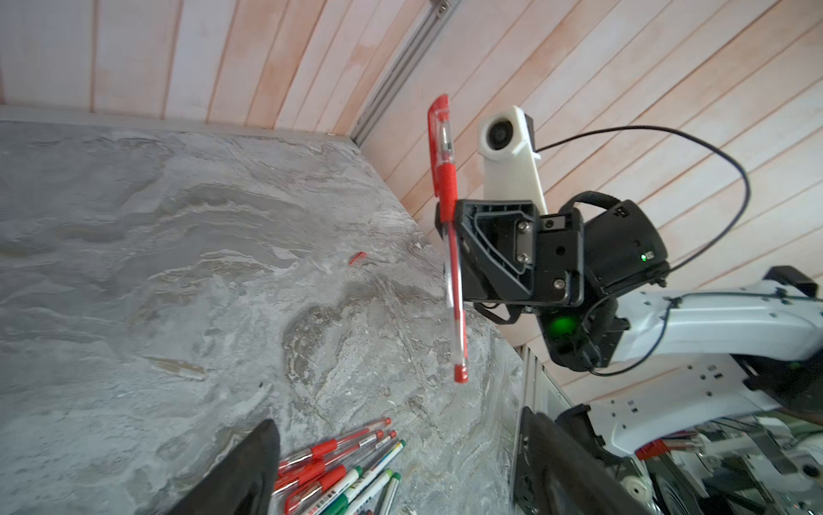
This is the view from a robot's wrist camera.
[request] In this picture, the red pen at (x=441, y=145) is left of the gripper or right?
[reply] The red pen at (x=441, y=145)? right.
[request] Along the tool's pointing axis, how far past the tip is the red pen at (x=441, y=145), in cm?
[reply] 9.7 centimetres from the fingertips.
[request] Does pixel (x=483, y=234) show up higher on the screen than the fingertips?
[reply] Yes.
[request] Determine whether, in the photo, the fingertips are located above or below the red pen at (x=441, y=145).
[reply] The fingertips appear below the red pen at (x=441, y=145) in the photo.
